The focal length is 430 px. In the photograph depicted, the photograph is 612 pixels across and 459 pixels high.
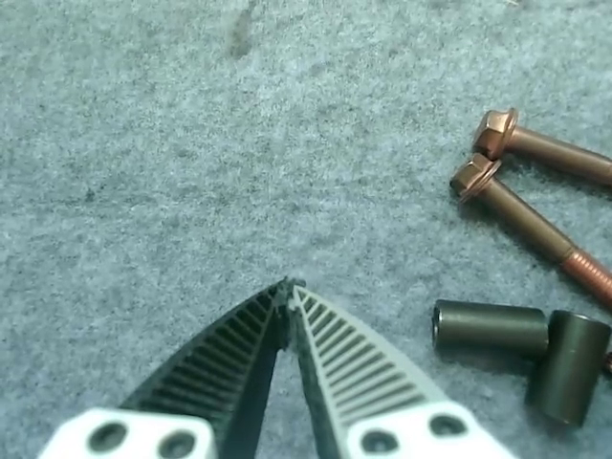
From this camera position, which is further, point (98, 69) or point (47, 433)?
point (98, 69)

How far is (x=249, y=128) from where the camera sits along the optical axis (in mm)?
186

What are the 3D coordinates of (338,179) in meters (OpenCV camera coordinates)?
(0.013, -0.020, 0.175)

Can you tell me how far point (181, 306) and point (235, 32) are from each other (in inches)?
4.88

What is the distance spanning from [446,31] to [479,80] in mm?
27

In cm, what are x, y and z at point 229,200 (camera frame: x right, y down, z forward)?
(-3.2, -1.2, 18.1)

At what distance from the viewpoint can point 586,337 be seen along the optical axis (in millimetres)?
138

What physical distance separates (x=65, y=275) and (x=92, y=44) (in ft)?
0.362

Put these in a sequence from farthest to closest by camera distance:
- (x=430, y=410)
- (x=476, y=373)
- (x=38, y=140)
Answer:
(x=38, y=140), (x=476, y=373), (x=430, y=410)

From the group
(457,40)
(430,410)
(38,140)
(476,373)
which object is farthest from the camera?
(38,140)

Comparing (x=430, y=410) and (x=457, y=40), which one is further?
(x=457, y=40)

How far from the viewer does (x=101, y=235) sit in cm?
18.6

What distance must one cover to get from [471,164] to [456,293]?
0.047 m

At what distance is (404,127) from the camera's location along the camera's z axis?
17.6 centimetres

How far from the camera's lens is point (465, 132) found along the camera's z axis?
0.172 meters

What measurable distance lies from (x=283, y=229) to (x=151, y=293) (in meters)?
0.060

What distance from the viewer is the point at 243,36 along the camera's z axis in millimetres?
195

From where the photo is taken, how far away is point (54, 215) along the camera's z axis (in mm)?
191

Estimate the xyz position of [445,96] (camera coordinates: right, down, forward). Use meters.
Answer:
(0.056, -0.054, 0.176)

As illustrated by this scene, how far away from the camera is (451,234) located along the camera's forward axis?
16.4cm

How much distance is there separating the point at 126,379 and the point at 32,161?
4.29 inches

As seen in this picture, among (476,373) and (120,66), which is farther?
(120,66)

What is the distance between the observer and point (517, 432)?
0.148m
